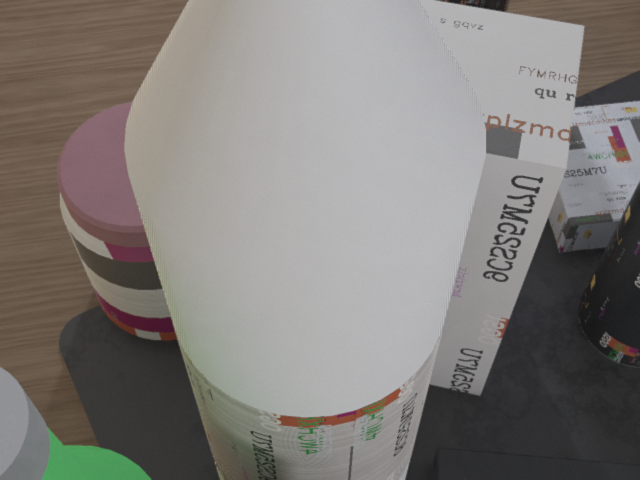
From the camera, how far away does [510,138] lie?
0.929ft

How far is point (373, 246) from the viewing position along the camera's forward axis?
19.3 cm

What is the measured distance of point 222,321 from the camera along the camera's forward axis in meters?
0.220

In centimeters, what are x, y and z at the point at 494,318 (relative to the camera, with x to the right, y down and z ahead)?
(7.1, 3.2, 36.4)

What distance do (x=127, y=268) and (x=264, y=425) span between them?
0.446ft

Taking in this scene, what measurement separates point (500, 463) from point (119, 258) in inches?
7.36

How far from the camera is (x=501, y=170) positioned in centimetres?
28.6

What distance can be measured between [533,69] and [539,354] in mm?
185

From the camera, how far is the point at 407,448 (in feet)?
1.108

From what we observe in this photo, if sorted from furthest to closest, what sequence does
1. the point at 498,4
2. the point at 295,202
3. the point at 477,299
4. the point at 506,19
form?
the point at 498,4 → the point at 477,299 → the point at 506,19 → the point at 295,202

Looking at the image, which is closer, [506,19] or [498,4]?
[506,19]

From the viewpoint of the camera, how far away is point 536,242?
314 millimetres

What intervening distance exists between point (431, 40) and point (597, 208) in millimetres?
291

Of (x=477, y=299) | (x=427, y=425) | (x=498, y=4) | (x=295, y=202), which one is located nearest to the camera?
(x=295, y=202)

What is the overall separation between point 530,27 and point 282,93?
16.5 cm

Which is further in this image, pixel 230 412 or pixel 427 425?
pixel 427 425

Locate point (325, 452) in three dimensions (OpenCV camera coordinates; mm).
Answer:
(2, 68, 285)

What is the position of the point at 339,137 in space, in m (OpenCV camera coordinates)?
(0.004, -0.020, 0.179)

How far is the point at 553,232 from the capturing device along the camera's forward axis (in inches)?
18.82

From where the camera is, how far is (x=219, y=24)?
0.174 m

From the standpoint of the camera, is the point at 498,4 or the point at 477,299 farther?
the point at 498,4

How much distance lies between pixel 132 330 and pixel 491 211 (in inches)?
8.12

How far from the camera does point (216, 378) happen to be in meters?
0.258
